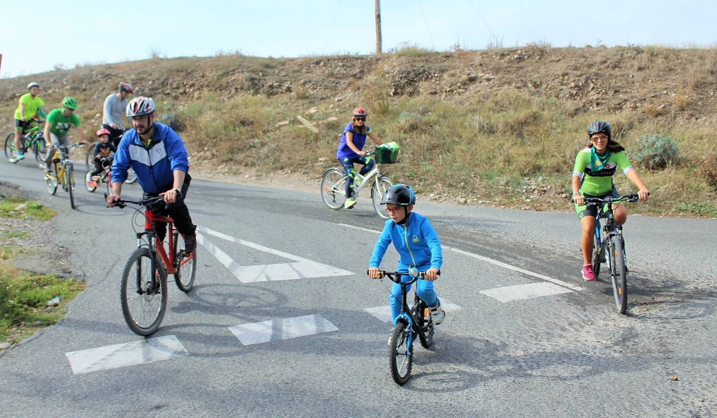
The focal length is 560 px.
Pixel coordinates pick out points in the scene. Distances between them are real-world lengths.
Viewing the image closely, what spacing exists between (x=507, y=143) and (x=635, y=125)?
153 inches

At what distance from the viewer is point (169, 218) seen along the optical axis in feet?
18.1

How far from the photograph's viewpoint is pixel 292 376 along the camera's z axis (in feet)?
13.8

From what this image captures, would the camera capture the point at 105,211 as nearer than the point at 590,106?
Yes

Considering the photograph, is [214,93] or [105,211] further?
[214,93]

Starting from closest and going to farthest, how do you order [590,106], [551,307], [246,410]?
1. [246,410]
2. [551,307]
3. [590,106]

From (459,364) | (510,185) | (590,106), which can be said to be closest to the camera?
(459,364)

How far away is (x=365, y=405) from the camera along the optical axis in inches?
149

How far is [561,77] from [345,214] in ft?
43.2

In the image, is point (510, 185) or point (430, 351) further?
point (510, 185)

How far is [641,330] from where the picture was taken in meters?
5.04

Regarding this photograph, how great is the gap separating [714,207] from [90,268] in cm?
1113

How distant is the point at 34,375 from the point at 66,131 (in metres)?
8.60

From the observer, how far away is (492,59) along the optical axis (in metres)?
23.2

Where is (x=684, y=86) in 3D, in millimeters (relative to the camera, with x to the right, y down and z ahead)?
(10645, -4017, 18375)

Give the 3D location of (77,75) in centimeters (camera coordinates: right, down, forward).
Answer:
(-1562, -745, 3123)

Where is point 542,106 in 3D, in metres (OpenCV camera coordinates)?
(5.89, -3.29, 18.03)

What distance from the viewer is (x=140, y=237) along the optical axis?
16.7 feet

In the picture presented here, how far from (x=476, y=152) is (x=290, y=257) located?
897 centimetres

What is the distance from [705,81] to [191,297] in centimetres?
1892

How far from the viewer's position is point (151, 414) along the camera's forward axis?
3.64 metres

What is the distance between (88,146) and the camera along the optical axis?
39.0 ft

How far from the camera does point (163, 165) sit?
5352 mm
